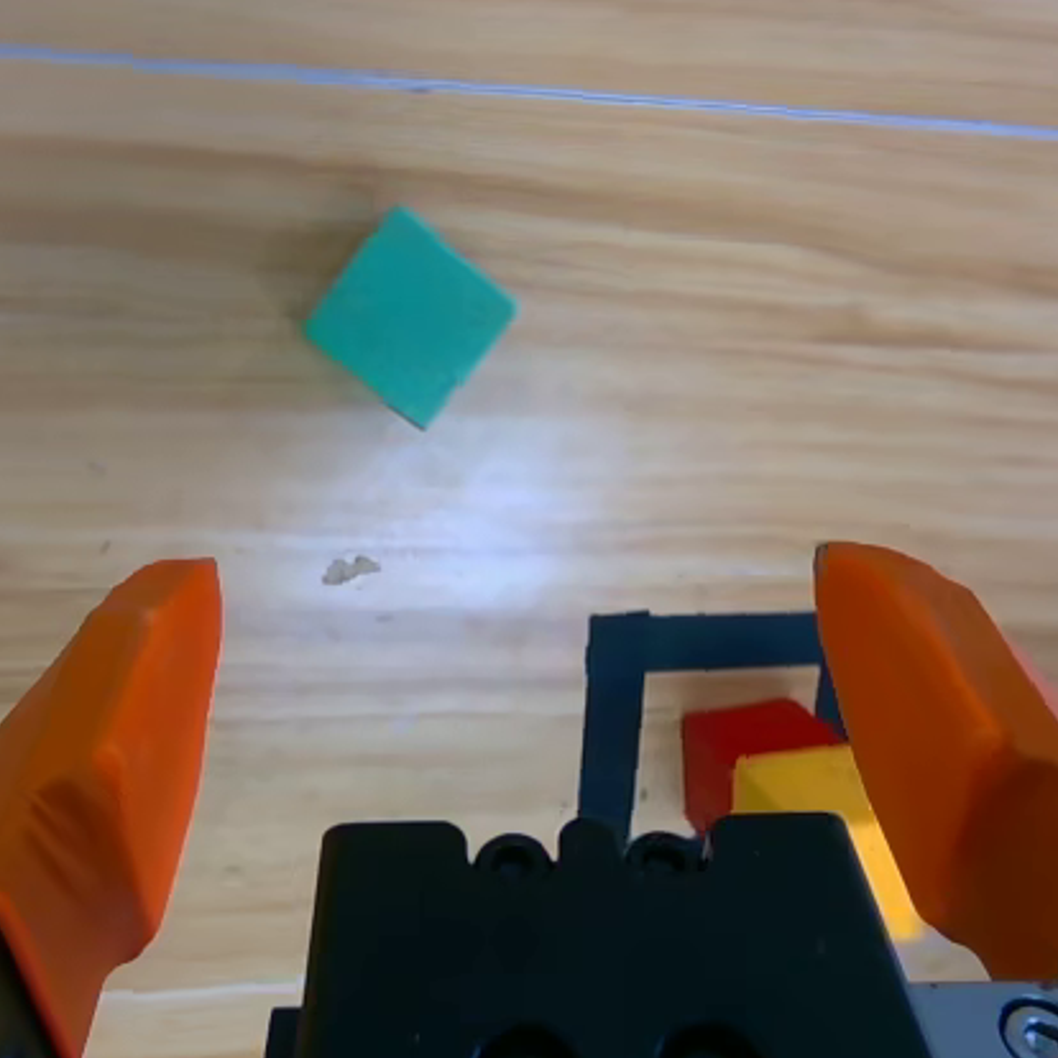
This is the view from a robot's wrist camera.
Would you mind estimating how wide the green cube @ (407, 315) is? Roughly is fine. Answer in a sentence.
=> I'd estimate 41 mm.
